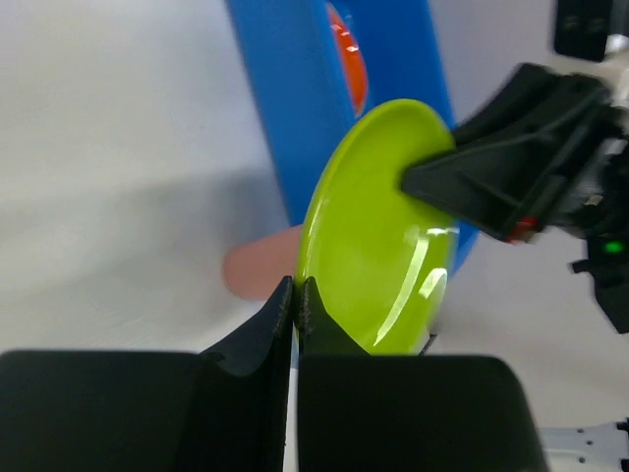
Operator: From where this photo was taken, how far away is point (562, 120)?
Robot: Roughly 8.1 inches
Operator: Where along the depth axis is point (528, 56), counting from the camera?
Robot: Roughly 24.2 inches
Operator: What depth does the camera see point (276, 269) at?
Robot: Roughly 13.9 inches
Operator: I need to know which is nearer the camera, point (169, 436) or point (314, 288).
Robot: Point (169, 436)
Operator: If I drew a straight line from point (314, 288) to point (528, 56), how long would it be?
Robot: Roughly 26.5 inches
